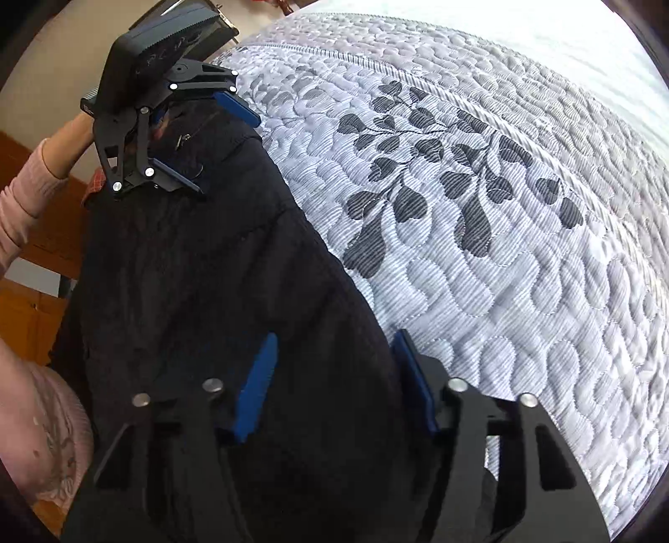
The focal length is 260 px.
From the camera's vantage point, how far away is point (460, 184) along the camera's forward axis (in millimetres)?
133

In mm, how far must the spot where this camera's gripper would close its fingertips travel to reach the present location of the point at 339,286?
31

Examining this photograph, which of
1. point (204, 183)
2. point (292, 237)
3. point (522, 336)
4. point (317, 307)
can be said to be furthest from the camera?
point (204, 183)

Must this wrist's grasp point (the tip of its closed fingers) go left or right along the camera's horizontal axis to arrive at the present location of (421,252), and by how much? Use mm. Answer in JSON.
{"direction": "right", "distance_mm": 44}

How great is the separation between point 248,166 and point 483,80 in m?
0.226

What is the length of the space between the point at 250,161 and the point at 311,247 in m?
0.104

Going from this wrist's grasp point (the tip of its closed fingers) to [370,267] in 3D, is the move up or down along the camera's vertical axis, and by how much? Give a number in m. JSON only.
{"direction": "up", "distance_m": 0.040}

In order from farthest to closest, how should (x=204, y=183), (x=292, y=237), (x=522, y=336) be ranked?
(x=204, y=183) → (x=292, y=237) → (x=522, y=336)

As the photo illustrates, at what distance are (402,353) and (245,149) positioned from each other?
0.200 m

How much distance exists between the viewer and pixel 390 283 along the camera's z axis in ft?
0.427

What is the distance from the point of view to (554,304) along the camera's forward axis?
94 millimetres

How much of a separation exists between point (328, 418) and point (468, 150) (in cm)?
17.8

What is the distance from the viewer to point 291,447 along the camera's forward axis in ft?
0.355

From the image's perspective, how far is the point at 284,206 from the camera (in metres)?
0.167

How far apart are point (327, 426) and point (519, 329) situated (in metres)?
0.105

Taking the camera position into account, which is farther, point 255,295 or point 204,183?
point 204,183

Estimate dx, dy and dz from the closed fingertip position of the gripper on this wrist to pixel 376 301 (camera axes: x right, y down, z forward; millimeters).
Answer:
(20, -23, 1)

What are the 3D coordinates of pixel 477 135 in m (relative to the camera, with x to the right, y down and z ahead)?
(0.098, -0.096, 0.138)

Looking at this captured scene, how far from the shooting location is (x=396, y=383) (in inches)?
4.25

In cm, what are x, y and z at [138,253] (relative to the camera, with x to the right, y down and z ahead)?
(-19.0, -2.1, 19.3)

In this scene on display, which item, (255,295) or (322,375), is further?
(255,295)

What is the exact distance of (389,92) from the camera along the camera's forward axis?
7.16 inches

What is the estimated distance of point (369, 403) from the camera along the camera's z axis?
11.0cm

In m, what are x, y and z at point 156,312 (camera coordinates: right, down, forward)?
(-0.150, 0.032, 0.175)

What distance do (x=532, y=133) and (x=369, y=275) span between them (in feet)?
0.532

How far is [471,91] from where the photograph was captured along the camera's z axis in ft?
0.501
